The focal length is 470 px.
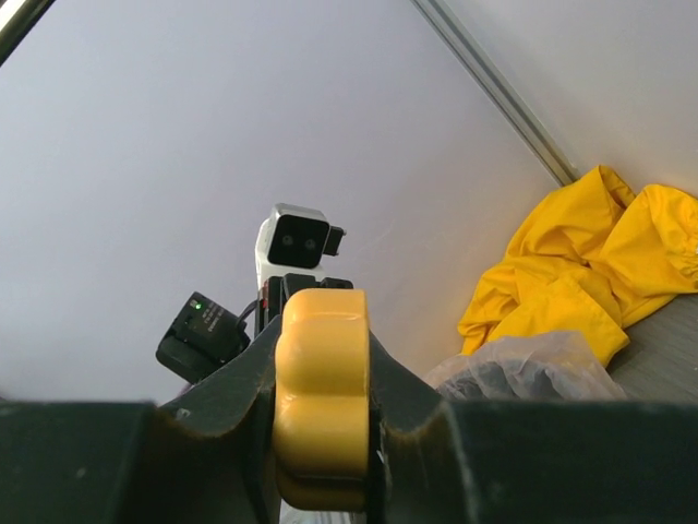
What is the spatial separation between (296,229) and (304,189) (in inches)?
18.78

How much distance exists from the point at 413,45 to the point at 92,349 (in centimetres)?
77.3

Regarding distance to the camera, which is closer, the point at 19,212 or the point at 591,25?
the point at 591,25

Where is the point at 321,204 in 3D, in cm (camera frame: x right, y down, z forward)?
(-5.0, -10.1, 83.3)

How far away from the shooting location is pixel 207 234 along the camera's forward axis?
2.659 ft

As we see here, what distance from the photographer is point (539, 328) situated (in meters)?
0.720

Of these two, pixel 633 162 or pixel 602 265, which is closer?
pixel 633 162

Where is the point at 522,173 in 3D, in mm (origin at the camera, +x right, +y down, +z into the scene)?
(319, -163, 882)

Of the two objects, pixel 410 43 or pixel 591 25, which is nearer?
pixel 591 25

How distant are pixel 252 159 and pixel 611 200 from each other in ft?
1.913

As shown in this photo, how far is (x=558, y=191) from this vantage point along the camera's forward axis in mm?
820

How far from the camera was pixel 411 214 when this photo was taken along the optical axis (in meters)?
0.867

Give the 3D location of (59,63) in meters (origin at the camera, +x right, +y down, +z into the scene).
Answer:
(-0.446, -0.305, 0.702)

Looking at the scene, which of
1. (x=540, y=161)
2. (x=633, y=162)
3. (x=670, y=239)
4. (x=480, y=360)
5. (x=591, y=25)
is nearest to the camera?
(x=480, y=360)

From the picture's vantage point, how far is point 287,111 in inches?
30.77

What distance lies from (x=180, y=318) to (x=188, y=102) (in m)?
0.504

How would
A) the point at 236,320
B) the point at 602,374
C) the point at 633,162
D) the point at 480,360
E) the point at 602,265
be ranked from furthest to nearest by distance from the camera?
the point at 602,265, the point at 633,162, the point at 480,360, the point at 602,374, the point at 236,320

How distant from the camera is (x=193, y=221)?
31.53 inches

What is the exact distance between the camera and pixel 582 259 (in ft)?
2.681

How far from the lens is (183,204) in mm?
791

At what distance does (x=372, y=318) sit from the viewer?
0.910 meters

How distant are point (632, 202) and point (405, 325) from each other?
436mm

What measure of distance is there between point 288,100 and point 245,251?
10.48 inches
